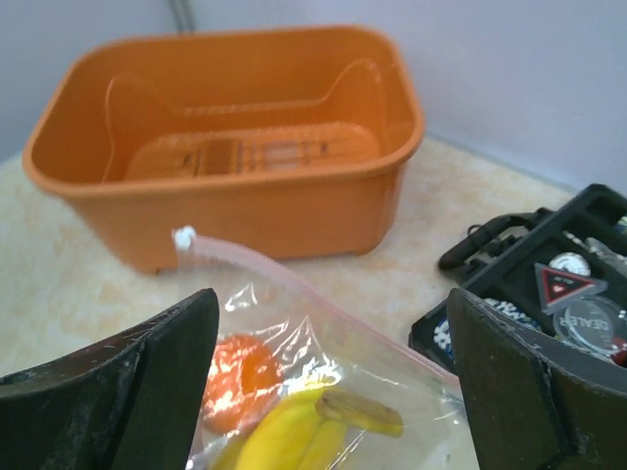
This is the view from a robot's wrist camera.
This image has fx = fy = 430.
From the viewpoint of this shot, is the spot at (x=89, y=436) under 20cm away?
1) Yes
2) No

1

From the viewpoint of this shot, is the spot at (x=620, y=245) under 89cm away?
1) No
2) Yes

2

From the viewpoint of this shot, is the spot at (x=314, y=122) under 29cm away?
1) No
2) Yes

1

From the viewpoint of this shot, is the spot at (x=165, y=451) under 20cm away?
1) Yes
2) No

1

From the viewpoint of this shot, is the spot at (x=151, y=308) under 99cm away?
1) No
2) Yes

2

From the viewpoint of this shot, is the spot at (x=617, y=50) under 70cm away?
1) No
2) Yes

2

